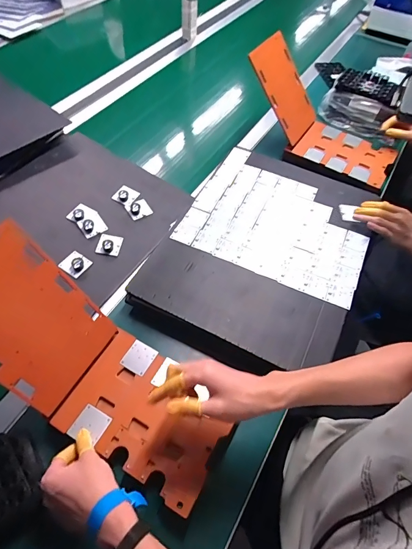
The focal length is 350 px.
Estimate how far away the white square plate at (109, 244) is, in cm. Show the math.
Opposite edges: (97, 243), (121, 248)
Actual span ≈ 4.9 cm
Span in the image = sqrt((121 - 97)^2 + (248 - 243)^2) = 25 px
Depth = focal length * actual span / span in the image = 350 * 4.9 / 25 = 68.6 cm
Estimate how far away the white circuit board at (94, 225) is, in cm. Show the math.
Opposite edges: (82, 211), (98, 234)
Actual span ≈ 6.1 cm
Span in the image = sqrt((98 - 82)^2 + (234 - 211)^2) = 28 px
Depth = focal length * actual span / span in the image = 350 * 6.1 / 28 = 76.2 cm
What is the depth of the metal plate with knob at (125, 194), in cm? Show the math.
Opposite edges: (116, 191), (134, 201)
Actual span ≈ 4.7 cm
Span in the image = sqrt((134 - 116)^2 + (201 - 191)^2) = 21 px
Depth = focal length * actual span / span in the image = 350 * 4.7 / 21 = 78.3 cm
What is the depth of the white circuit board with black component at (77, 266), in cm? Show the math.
Opposite edges: (66, 273), (84, 256)
Actual span ≈ 4.9 cm
Span in the image = sqrt((84 - 66)^2 + (273 - 256)^2) = 25 px
Depth = focal length * actual span / span in the image = 350 * 4.9 / 25 = 68.6 cm
